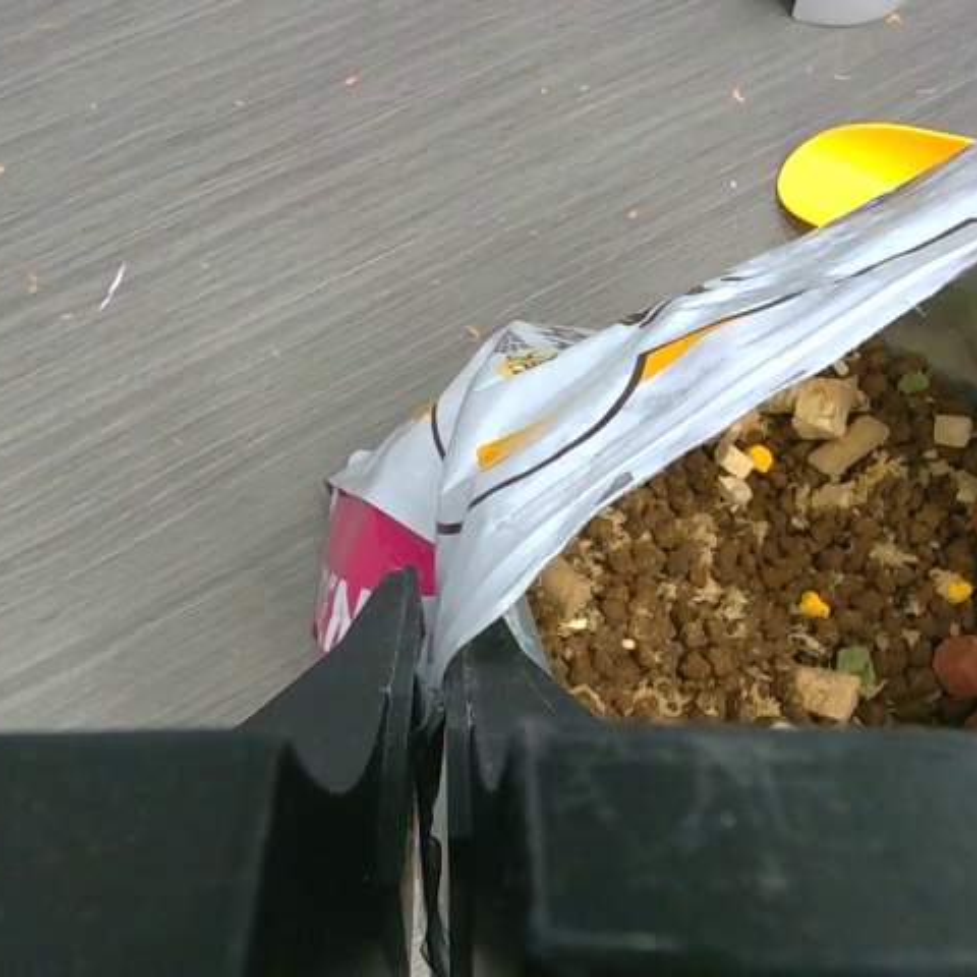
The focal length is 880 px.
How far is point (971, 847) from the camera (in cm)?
3.1
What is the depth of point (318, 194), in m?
0.426
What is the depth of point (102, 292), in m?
0.403
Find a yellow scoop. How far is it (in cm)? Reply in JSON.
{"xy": [853, 161], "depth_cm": 45.0}
